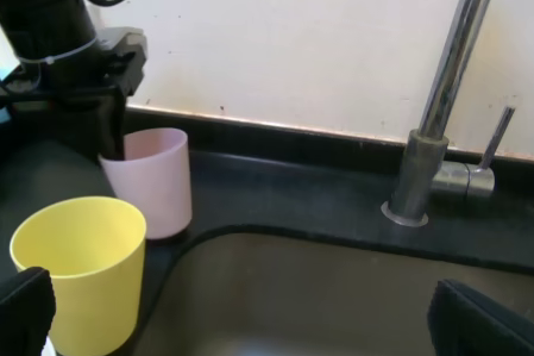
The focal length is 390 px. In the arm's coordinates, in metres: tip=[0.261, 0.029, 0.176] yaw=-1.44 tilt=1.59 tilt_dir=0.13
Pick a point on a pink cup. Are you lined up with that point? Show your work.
Pink cup: pixel (148, 176)
Going straight down, the gripper lands: below the picture
Offset right in the picture ≈ -0.074 m
Offset up in the picture ≈ 0.184 m
Picture right, in the arm's axes = (cos(yaw), sin(yaw)) = (cos(-1.44), sin(-1.44)) = (0.130, -0.991)
Picture up, in the arm's axes = (-sin(yaw), cos(yaw)) = (0.991, 0.130)
Move = offset right × picture right + offset up × picture up = -0.074 × (0.130, -0.991) + 0.184 × (0.991, 0.130) = (0.173, 0.097) m
Goal = tip + move = (0.261, 0.029) + (0.173, 0.097) = (0.434, 0.126) m
Length of the move = √(0.173² + 0.097²) = 0.198 m
Lined up (within 0.02 m)? 0.198 ≥ 0.02, so no
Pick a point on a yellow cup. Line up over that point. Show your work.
Yellow cup: pixel (79, 239)
Going straight down, the gripper lands: below the picture
Offset right in the picture ≈ -0.112 m
Offset up in the picture ≈ 0.138 m
Picture right, in the arm's axes = (cos(yaw), sin(yaw)) = (cos(-1.44), sin(-1.44)) = (0.130, -0.991)
Picture up, in the arm's axes = (-sin(yaw), cos(yaw)) = (0.991, 0.130)
Move = offset right × picture right + offset up × picture up = -0.112 × (0.130, -0.991) + 0.138 × (0.991, 0.130) = (0.122, 0.129) m
Goal = tip + move = (0.261, 0.029) + (0.122, 0.129) = (0.383, 0.158) m
Length of the move = √(0.122² + 0.129²) = 0.178 m
Lined up to begin with (within 0.02 m)? 0.178 ≥ 0.02, so no
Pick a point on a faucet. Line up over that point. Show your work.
Faucet: pixel (428, 174)
Going straight down, the gripper lands: below the picture
Offset right in the picture ≈ 0.180 m
Offset up in the picture ≈ 0.262 m
Picture right, in the arm's axes = (cos(yaw), sin(yaw)) = (cos(-1.44), sin(-1.44)) = (0.130, -0.991)
Picture up, in the arm's axes = (-sin(yaw), cos(yaw)) = (0.991, 0.130)
Move = offset right × picture right + offset up × picture up = 0.180 × (0.130, -0.991) + 0.262 × (0.991, 0.130) = (0.283, -0.144) m
Goal = tip + move = (0.261, 0.029) + (0.283, -0.144) = (0.544, -0.115) m
Length of the move = √(0.283² + (-0.144)²) = 0.318 m
Lined up to begin with (within 0.02 m)? 0.318 ≥ 0.02, so no
